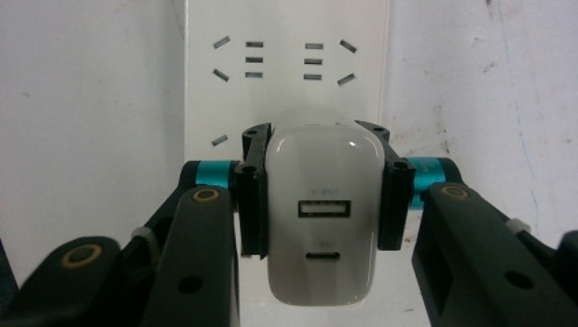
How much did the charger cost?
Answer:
I can't tell its price from the photo.
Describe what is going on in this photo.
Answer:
A black gripper with teal parts is holding a white charger between its two jaws. The charger has two ports facing the camera, one wide and one narrow. Behind it is a white power strip with several sockets, lying on a pale surface with some marks on it.
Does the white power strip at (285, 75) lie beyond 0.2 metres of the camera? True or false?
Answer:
False.
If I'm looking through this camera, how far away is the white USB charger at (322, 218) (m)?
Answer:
About 0.090 metres.
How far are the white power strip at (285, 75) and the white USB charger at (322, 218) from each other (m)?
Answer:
About 0.067 metres.
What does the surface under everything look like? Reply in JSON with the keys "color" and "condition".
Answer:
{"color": "whitish", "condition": "marked with smudges and specks"}
